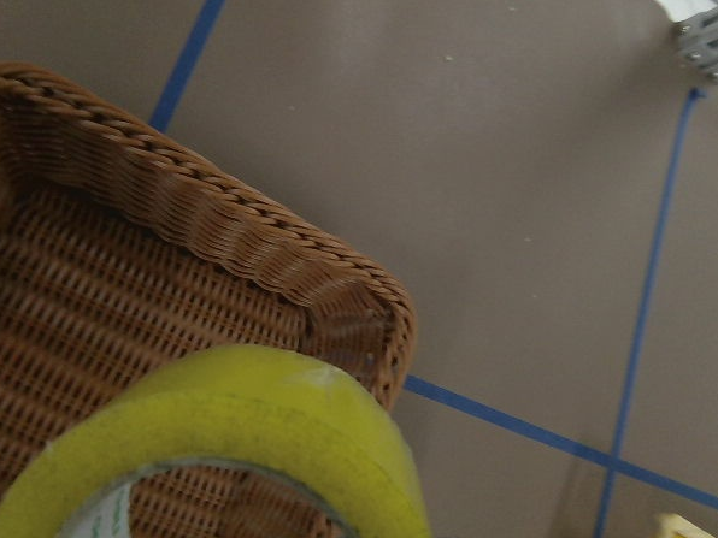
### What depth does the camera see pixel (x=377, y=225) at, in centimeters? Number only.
37.4

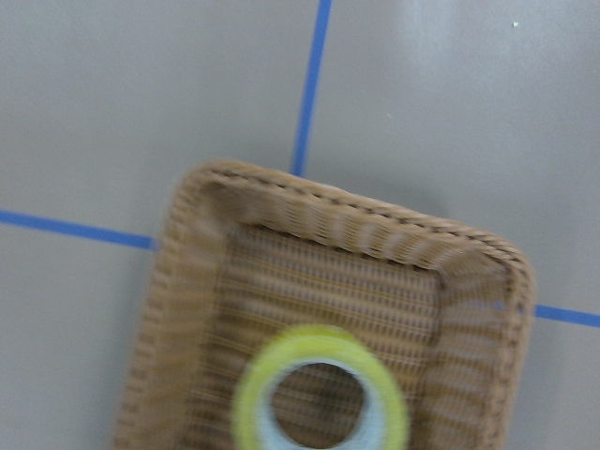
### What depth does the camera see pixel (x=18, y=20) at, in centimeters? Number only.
34.5

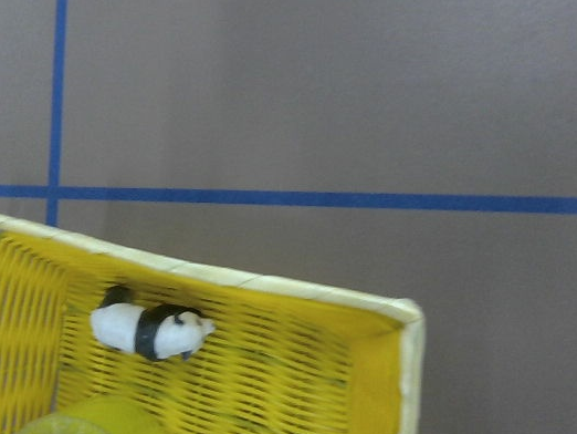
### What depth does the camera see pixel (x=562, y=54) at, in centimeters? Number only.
32.3

